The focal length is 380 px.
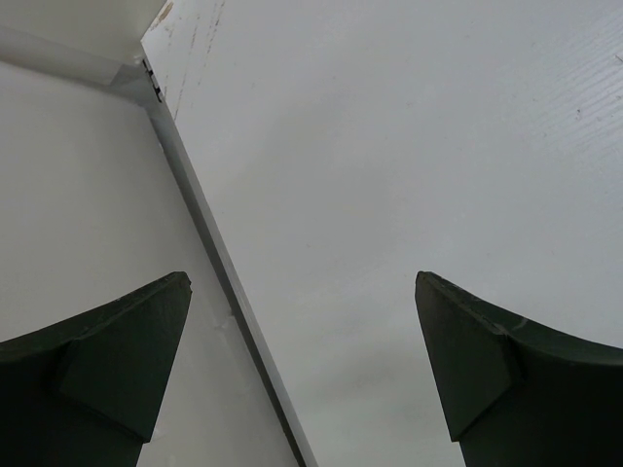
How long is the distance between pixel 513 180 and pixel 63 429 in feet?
0.913

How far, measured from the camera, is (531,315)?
0.866 feet

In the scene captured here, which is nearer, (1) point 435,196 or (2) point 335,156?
(1) point 435,196

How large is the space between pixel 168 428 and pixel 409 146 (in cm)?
34.9

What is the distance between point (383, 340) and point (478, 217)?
130 millimetres

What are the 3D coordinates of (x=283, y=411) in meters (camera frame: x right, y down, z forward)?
(-0.038, 0.214, 0.472)

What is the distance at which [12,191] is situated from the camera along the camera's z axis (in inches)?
14.73

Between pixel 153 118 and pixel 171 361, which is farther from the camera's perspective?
pixel 153 118

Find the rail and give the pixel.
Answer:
(229, 281)

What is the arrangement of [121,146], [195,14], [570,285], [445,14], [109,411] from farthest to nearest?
[121,146]
[195,14]
[445,14]
[570,285]
[109,411]

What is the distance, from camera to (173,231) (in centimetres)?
50.5

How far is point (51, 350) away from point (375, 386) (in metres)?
0.302

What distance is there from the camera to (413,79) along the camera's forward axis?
298 mm

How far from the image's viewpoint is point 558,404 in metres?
0.063

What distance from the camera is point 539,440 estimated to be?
7.0cm

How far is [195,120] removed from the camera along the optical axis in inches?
17.35

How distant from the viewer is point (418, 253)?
306mm

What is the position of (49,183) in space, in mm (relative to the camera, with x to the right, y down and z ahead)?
(-286, -60, 407)
